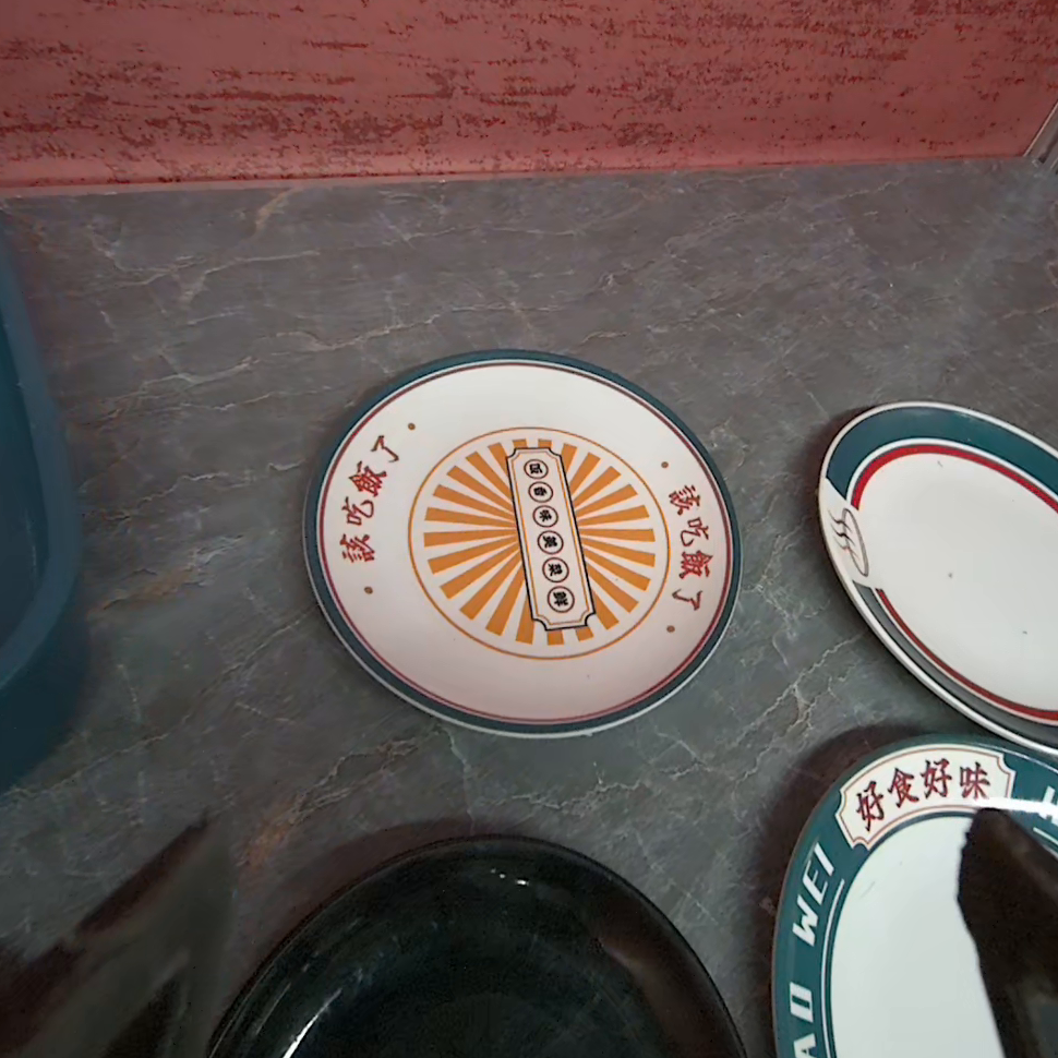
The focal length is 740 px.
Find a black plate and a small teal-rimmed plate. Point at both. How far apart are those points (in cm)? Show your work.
Black plate: pixel (492, 969), depth ≈ 21.2 cm
Small teal-rimmed plate: pixel (521, 518), depth ≈ 31.9 cm
Difference in the image plane ≈ 11.0 cm
Depth difference = 31.9 - 21.2 = 10.7 cm
Straight-line distance = sqrt(difference in the image plane^2 + depth difference^2) = sqrt(11.0^2 + 10.7^2) = 15.3 cm
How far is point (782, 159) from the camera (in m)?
0.64
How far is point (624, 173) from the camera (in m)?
0.54
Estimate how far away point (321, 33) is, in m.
0.43
